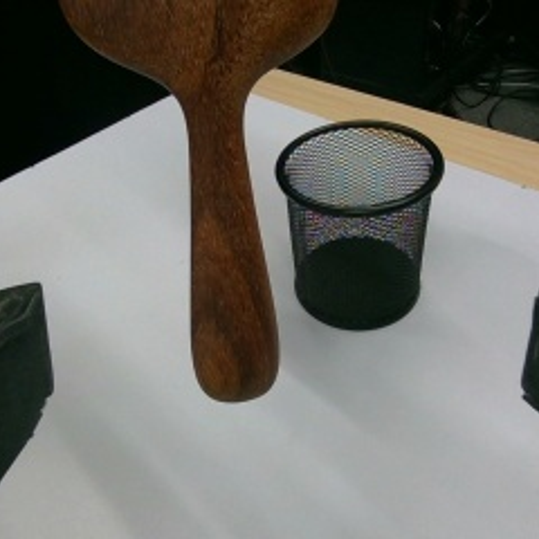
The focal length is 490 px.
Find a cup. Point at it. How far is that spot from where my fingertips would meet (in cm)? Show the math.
Where the fingertips would meet: pixel (280, 306), depth ≈ 11.2 cm
Cup: pixel (360, 171), depth ≈ 31.0 cm
Forward = object depth - fingertip depth = 31.0 - 11.2 = 19.8 cm
Right of the fingertips ≈ 6.7 cm
Down from the fingertips ≈ -7.1 cm
Total distance = √(forward² + right² + down²) = √(19.8² + 6.7² + (-7.1)²) = 22.1 cm
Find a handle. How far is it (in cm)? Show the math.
Position in the image: (234, 337)
Opposite edges: (225, 100), (236, 401)
Size in the image = √((236 - 225)² + (401 - 100)²) = 301 px
Real size ≈ 9.6 cm
Distance = focal length × real size / size in the image = 490 × 9.6 / 301 = 15.6 cm
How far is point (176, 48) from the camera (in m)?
0.129
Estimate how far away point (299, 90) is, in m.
0.591
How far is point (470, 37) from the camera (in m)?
1.777
